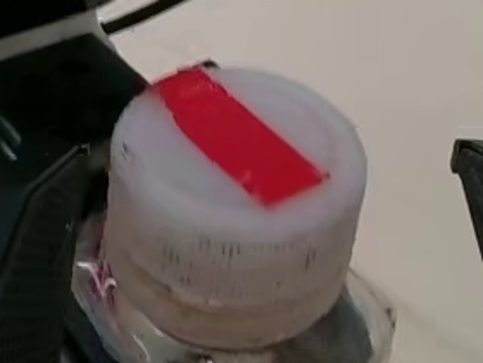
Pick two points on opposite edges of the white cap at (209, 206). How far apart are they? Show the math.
Real size ~ 4.1 cm
Opposite edges: (108, 198), (358, 219)
Size in pixels = sqrt((358 - 108)**2 + (219 - 198)**2) = 251 px
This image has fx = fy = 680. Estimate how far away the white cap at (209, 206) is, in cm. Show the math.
Depth = focal length * real size / size in pixels = 680 * 4.1 / 251 = 11.1 cm
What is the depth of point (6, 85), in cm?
15.9
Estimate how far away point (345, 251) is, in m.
0.115
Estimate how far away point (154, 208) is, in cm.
10.6
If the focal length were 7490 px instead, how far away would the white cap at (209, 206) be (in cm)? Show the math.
Depth = focal length * real size / size in pixels = 7490 * 4.1 / 251 = 122.3 cm
